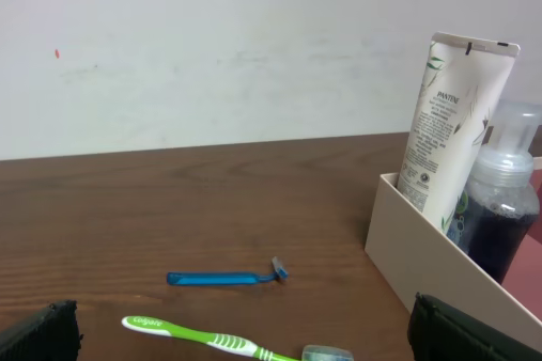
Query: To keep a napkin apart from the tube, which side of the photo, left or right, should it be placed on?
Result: Left.
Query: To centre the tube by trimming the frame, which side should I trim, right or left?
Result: Left.
